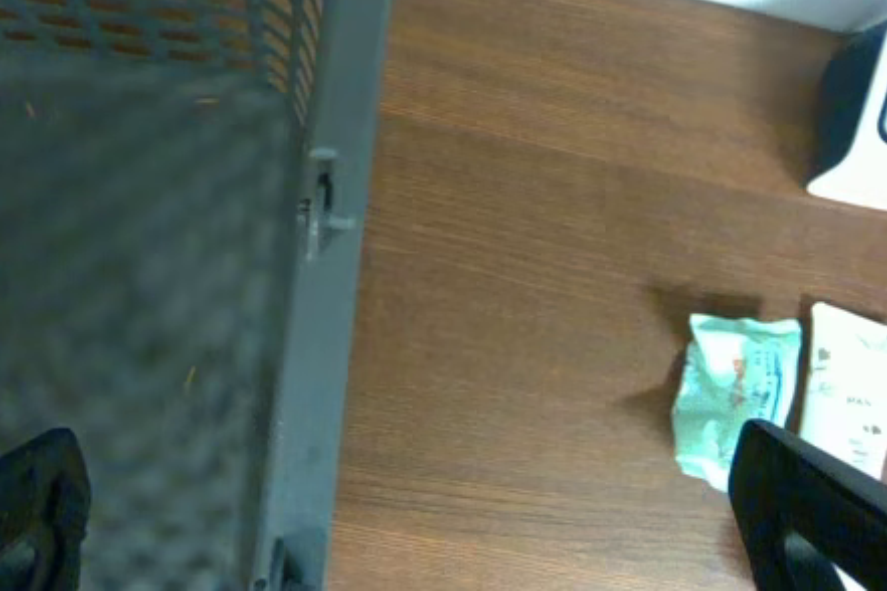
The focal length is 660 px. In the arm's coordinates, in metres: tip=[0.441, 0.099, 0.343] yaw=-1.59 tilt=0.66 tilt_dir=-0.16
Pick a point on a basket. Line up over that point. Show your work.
Basket: pixel (79, 39)
Where the gripper would land: (356, 382)
Error right in the image ≈ -0.184 m
Error up in the image ≈ 0.215 m
Image right, in the arm's axes = (cos(yaw), sin(yaw)) = (cos(-1.59), sin(-1.59)) = (-0.019, -1.000)
Image up, in the arm's axes = (-sin(yaw), cos(yaw)) = (1.000, -0.019)
Move = error right * image right + error up * image up = -0.184 * (-0.019, -1.000) + 0.215 * (1.000, -0.019) = (0.218, 0.180) m
Target = tip + move = (0.441, 0.099) + (0.218, 0.180) = (0.659, 0.279) m
Length of the move = sqrt(0.218^2 + 0.180^2) = 0.283 m
Lined up to begin with (within 0.02 m)? 0.283 >= 0.02, so no
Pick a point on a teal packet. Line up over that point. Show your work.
Teal packet: pixel (745, 350)
Where the gripper would land: (356, 382)
Error right in the image ≈ 0.261 m
Error up in the image ≈ 0.022 m
Image right, in the arm's axes = (cos(yaw), sin(yaw)) = (cos(-1.59), sin(-1.59)) = (-0.019, -1.000)
Image up, in the arm's axes = (-sin(yaw), cos(yaw)) = (1.000, -0.019)
Move = error right * image right + error up * image up = 0.261 * (-0.019, -1.000) + 0.022 * (1.000, -0.019) = (0.017, -0.261) m
Target = tip + move = (0.441, 0.099) + (0.017, -0.261) = (0.458, -0.162) m
Length of the move = sqrt(0.017^2 + (-0.261)^2) = 0.262 m
Lined up to begin with (within 0.02 m)? 0.262 >= 0.02, so no
